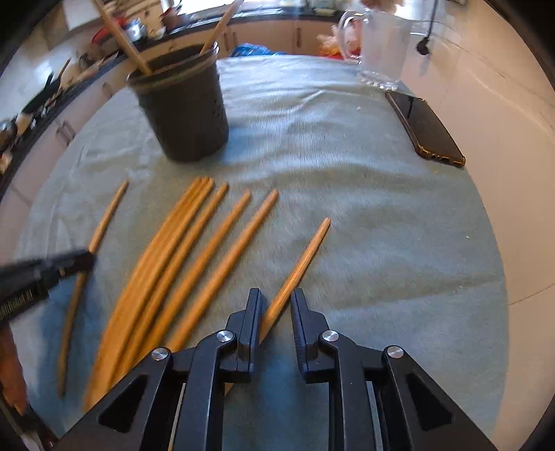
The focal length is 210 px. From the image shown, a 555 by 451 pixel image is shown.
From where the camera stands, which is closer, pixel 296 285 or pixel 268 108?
pixel 296 285

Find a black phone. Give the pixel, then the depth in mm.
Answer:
[425, 126], 198 mm

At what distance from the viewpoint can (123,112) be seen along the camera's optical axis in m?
0.28

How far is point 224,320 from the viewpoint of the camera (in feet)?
0.40

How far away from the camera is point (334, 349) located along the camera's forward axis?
69mm

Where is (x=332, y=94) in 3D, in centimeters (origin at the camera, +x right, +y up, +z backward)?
(8.1, 20.1, -23.7)

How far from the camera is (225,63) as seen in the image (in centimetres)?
32.8

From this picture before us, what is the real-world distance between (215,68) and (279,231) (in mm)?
148

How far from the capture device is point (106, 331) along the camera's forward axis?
0.11 m

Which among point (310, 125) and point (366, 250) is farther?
point (310, 125)

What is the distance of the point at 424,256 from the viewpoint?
0.13m

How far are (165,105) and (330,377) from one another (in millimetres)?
195

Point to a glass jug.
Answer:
(381, 45)

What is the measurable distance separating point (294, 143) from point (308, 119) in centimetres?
4.8

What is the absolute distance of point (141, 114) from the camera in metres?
0.26

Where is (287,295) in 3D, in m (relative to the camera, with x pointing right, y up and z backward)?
(0.008, -0.034, -0.126)

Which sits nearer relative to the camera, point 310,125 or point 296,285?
point 296,285

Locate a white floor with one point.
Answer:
[503, 138]

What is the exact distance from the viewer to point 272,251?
142 millimetres

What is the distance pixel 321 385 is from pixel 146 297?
127 millimetres
